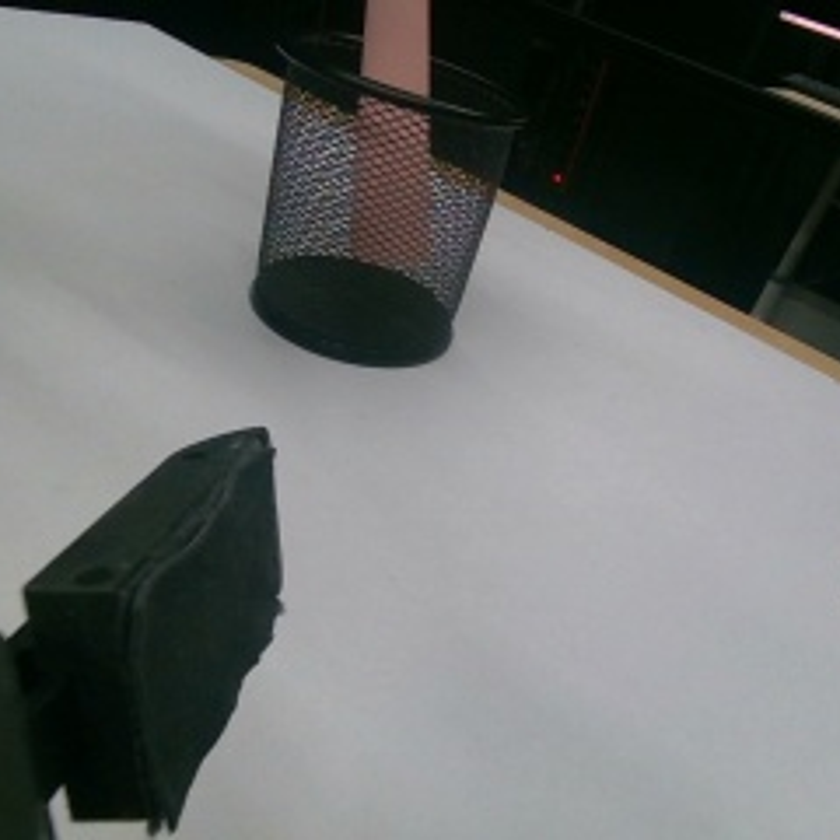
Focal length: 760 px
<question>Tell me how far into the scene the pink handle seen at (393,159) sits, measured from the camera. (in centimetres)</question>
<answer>24.7 centimetres</answer>
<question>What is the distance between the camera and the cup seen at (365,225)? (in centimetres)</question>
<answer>25.9 centimetres</answer>
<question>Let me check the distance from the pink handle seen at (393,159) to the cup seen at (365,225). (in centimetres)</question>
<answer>2.5 centimetres</answer>
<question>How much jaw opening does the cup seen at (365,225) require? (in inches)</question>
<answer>3.0 inches</answer>
